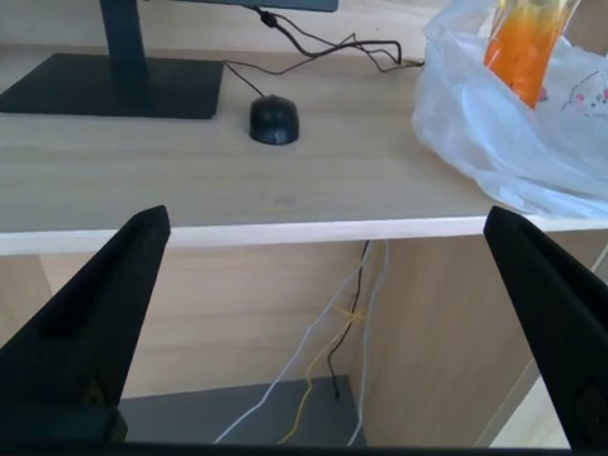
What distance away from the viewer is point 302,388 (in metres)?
1.206

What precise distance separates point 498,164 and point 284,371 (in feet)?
3.272

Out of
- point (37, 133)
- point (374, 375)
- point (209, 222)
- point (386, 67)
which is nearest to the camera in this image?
point (209, 222)

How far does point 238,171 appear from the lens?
1.247 ft

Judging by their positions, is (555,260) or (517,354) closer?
(555,260)

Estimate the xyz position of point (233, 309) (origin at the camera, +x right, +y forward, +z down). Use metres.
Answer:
(-0.180, 1.041, 0.209)

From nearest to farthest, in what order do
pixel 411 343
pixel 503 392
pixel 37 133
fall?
pixel 37 133 < pixel 503 392 < pixel 411 343

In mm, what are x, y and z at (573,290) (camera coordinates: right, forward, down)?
(62, 95, 14)

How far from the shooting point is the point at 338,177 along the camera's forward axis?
15.15 inches

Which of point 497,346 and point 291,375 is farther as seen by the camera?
point 291,375

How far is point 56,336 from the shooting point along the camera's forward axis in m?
0.079

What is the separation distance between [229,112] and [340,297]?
0.658m

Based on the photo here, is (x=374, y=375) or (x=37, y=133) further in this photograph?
(x=374, y=375)

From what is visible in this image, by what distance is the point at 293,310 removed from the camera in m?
1.076

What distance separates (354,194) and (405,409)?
2.335 ft

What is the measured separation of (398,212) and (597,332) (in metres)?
0.264

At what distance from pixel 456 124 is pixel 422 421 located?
673 mm

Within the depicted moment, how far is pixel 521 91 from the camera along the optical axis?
0.440m

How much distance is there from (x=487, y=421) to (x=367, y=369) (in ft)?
1.585

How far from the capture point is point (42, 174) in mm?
347

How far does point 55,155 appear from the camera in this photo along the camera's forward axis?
0.375 meters

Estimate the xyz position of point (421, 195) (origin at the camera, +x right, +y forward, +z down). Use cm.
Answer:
(10.3, 36.9, -2.8)

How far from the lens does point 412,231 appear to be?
342 mm
